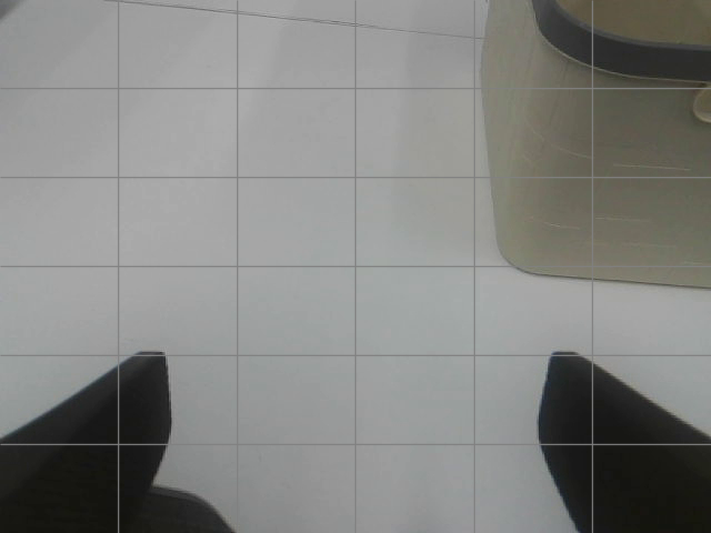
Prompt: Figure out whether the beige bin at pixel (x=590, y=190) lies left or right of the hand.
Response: Right

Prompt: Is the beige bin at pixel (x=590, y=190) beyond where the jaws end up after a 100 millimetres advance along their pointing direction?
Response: Yes

